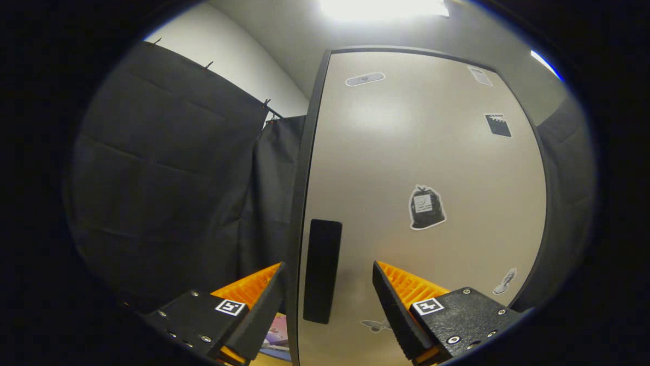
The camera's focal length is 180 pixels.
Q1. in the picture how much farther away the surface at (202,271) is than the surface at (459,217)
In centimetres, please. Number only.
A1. 34.9

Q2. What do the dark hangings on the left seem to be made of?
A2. They seem to be made of black fabric.

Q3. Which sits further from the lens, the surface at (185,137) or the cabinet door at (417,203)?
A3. surface at (185,137)

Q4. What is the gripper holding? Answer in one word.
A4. Nothing

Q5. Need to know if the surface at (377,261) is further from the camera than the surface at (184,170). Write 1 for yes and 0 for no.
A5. 0

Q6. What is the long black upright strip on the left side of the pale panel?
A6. Probably a door handle

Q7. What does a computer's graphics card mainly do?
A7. It produces the images that are shown on the screen.

